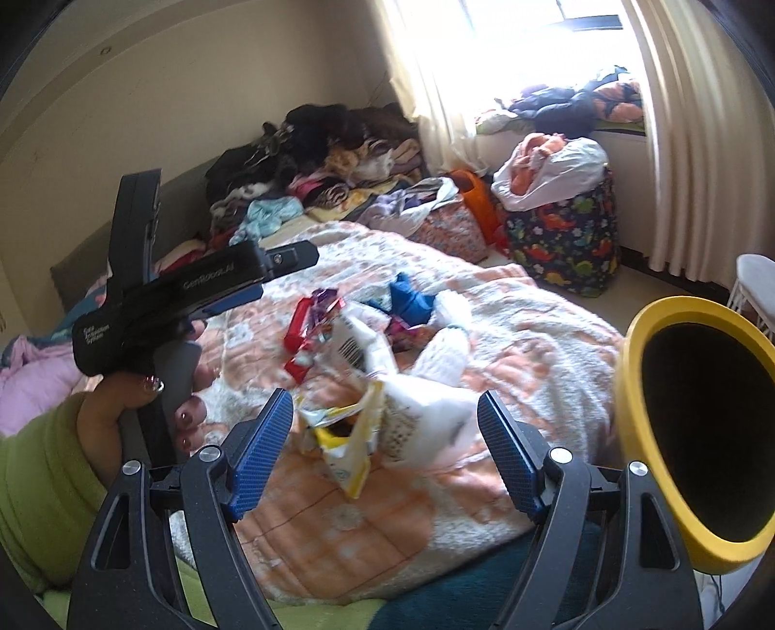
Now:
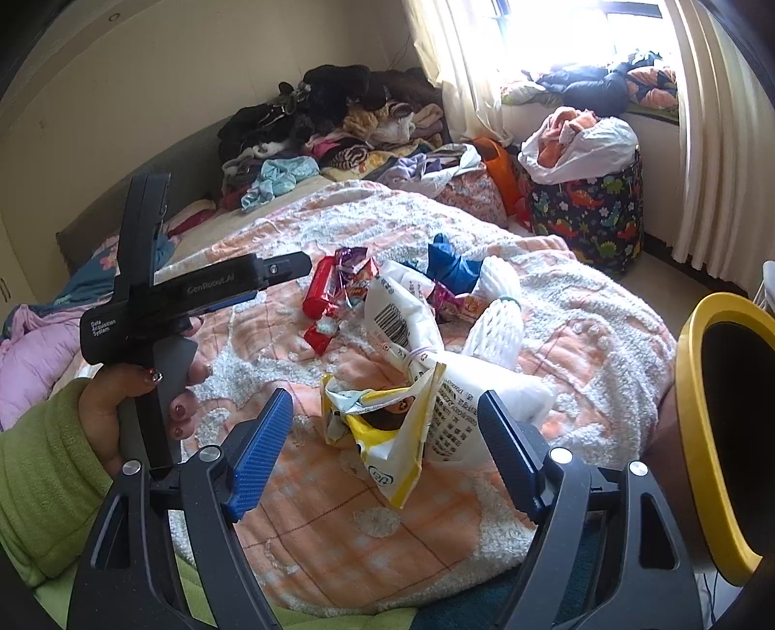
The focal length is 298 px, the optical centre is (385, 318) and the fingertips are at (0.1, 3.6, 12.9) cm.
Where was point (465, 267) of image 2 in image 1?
[420, 302]
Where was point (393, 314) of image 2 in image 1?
[353, 345]
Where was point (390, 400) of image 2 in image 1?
[347, 414]
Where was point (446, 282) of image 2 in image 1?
[405, 316]
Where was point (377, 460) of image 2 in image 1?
[335, 459]
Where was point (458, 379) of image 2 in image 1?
[400, 394]
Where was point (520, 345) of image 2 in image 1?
[465, 366]
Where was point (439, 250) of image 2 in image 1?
[396, 289]
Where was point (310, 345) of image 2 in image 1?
[290, 375]
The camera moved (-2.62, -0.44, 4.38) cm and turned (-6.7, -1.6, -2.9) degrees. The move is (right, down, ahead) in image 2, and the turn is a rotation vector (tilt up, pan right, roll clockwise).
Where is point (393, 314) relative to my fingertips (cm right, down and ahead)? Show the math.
In image 1: (353, 345)
Lens distortion: small
With the camera's turn undone = (353, 345) rotated by (6.7, 1.6, 2.9) degrees = (361, 309)
Parallax in x = 361 - 393 = -32 px
Pixels from centre = 361 - 385 = -24 px
Depth = (focal length * move right - pixels from centre * move ahead) / parallax = (298 * (-2.62) - (-24) * 4.38) / (-32) = (-780.76 - (-105.12)) / (-32) = -675.64 / (-32) = 21.1 cm
Right of the camera = (x - centre x) * depth / focal length = (393 - 385) * 21.1 / 298 = 0.6 cm
Down from the camera = (y - centre y) * depth / focal length = (314 - 318) * 21.1 / 298 = -0.3 cm
From the fingertips = (right, down, depth) - fingertips = (0.6, -0.3, 21.1) - (0.1, 3.6, 12.9) = (0.5, -3.9, 8.2) cm
Between the fingers? no
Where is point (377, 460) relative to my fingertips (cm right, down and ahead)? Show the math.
In image 1: (335, 459)
Lens distortion: too large to triangulate
Depth by eye: about 13.5 cm
Right of the camera: about -0.4 cm
Down from the camera: about 7.0 cm
From the fingertips = (right, down, depth) - fingertips = (-0.4, 7.0, 13.5) - (0.1, 3.6, 12.9) = (-0.5, 3.4, 0.6) cm
Between the fingers? no
